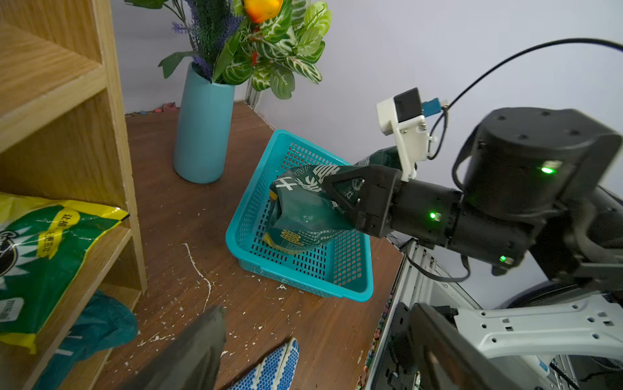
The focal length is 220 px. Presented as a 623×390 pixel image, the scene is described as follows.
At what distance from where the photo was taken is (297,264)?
0.464m

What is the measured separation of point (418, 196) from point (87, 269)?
29.0 cm

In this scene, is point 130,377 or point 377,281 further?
point 377,281

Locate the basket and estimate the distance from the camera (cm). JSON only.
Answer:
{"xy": [302, 280], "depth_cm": 34.8}

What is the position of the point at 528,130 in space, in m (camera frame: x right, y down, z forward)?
(0.143, -0.038, 0.146)

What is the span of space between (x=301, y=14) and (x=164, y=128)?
1.388ft

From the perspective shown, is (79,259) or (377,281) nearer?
(79,259)

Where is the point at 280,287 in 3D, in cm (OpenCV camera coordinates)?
(-6.4, 17.2, 42.0)

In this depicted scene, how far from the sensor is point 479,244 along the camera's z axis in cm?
18.5

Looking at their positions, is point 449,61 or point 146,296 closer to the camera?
point 146,296

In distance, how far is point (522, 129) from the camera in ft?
0.480

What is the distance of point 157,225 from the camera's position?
0.389 m

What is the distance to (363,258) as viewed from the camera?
42.6cm

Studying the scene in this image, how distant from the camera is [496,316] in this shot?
0.333 m

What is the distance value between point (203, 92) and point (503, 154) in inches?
15.35

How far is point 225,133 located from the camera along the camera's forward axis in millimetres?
426

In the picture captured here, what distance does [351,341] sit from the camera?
42.1 cm

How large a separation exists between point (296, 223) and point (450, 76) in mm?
491

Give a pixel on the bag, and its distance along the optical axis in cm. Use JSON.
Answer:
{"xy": [302, 209], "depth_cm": 26.0}
